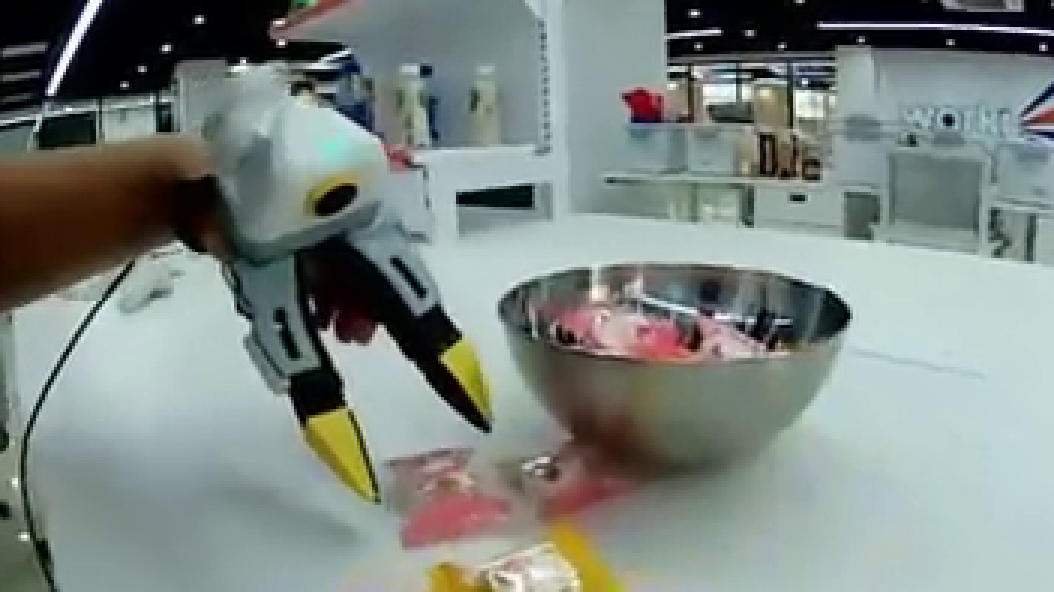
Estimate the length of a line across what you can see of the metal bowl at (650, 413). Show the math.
Actual size ~ 15.3 cm
Edge pixels: (520, 366), (830, 366)
Apparent size = 830 - 520 = 310 px
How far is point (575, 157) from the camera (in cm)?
305.8
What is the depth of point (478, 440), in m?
0.393
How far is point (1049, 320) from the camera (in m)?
0.532
